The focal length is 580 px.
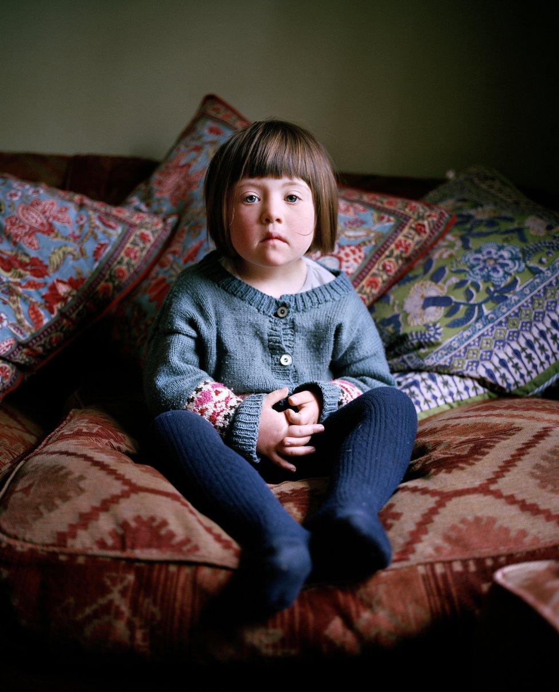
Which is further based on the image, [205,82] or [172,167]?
[205,82]

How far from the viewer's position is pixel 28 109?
1926mm

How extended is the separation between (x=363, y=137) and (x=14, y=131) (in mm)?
1171

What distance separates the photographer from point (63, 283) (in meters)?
1.30

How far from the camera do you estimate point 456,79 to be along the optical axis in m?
1.81

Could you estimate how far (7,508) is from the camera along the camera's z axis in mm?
766

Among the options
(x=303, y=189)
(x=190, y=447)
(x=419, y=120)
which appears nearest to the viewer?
(x=190, y=447)

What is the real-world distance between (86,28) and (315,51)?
2.41 ft

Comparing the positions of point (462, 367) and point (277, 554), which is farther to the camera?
point (462, 367)

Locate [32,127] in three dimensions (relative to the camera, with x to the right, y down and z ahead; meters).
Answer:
(-0.83, -0.74, 1.94)

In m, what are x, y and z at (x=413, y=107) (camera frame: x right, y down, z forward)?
(0.43, -0.76, 1.85)

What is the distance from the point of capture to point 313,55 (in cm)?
183

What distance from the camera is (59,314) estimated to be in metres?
1.28

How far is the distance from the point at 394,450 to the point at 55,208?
0.99m

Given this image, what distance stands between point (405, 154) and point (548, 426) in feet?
4.00

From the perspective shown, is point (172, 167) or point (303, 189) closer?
point (303, 189)

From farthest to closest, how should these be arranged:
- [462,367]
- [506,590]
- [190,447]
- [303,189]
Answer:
[462,367] > [303,189] > [190,447] > [506,590]

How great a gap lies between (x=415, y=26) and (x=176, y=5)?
0.75 m

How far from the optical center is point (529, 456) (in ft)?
2.77

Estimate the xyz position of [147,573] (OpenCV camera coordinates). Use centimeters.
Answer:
(-16, 27, 68)

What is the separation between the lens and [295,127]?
3.45ft

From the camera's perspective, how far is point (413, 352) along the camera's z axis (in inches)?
49.4

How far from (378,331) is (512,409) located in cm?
35
